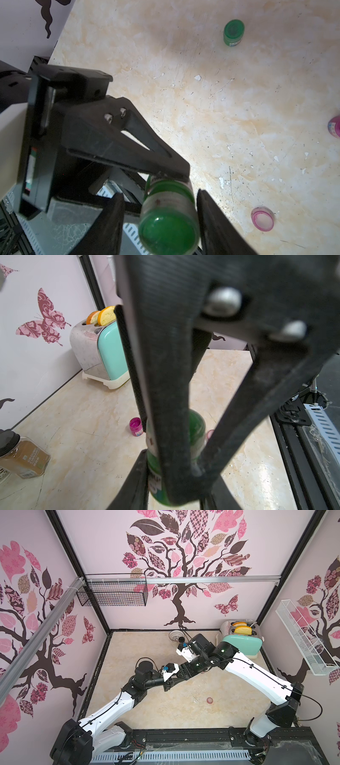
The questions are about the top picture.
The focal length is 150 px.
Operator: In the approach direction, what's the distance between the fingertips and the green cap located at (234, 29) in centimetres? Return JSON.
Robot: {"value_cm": 24.1}
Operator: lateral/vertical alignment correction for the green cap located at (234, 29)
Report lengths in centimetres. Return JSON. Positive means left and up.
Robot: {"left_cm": -12.8, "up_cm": 8.9}
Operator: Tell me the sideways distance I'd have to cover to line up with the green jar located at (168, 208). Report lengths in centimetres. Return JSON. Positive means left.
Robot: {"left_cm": -0.4}
